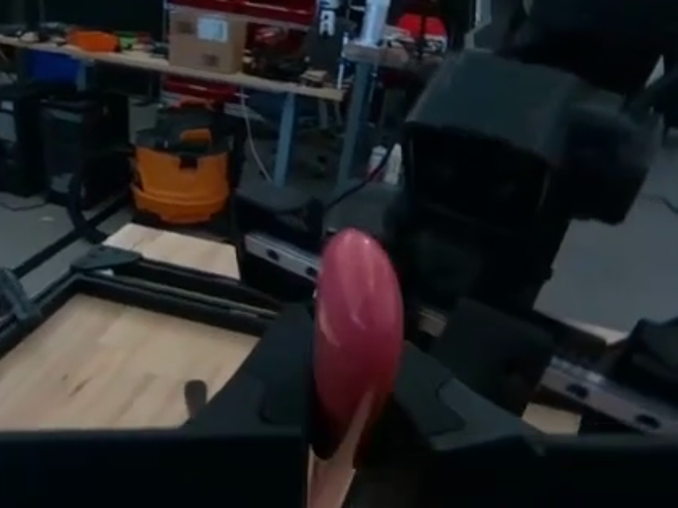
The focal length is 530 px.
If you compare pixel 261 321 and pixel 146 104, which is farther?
pixel 146 104

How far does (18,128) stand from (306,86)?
4.822 feet

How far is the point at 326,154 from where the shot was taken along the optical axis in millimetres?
3556

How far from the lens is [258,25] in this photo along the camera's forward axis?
2.673 m

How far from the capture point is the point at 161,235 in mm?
694

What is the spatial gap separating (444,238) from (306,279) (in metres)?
0.057

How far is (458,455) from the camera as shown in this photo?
5.5 centimetres

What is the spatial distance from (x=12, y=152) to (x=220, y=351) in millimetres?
2652

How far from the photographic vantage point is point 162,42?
112.81 inches

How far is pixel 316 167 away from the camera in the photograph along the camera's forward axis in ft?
11.420

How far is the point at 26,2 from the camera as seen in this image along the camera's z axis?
3.478 meters

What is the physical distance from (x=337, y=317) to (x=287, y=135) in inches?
109.77

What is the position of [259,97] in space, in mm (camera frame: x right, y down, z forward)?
(-483, -943, 3121)

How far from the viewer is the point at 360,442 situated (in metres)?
0.076

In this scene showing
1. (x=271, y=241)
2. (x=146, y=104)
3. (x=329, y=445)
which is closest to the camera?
(x=329, y=445)

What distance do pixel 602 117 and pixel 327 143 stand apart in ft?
11.381

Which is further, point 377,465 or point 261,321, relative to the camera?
point 261,321

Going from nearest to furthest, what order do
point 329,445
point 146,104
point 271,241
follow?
point 329,445 < point 271,241 < point 146,104

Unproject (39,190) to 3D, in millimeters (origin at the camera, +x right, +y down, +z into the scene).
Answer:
(-1605, -343, 2661)

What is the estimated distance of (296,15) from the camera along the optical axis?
3462 mm

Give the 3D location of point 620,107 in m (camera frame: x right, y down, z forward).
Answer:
(0.083, -0.044, 0.163)

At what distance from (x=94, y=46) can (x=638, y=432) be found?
9.743 ft
